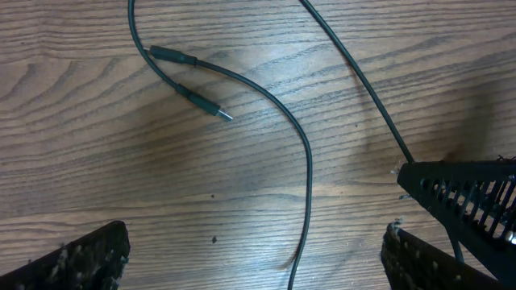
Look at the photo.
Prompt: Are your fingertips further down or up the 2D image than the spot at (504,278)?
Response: up

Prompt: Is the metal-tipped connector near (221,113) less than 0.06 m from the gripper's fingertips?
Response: no

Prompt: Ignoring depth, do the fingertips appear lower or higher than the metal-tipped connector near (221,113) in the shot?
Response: lower

